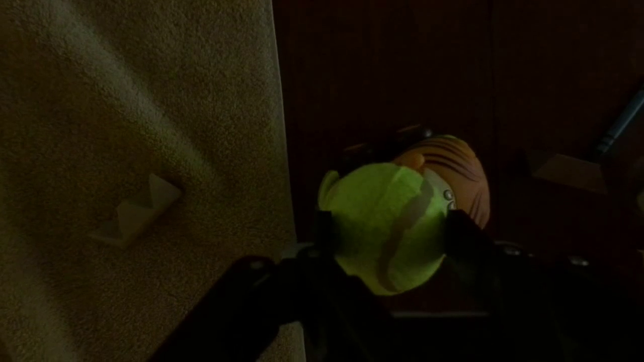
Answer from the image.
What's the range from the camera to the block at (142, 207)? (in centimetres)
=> 25.3
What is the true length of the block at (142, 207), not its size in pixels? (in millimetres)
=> 59
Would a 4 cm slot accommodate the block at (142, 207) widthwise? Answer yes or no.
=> Yes
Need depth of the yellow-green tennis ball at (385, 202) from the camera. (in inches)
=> 6.3
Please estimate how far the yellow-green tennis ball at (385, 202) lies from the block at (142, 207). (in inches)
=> 7.0
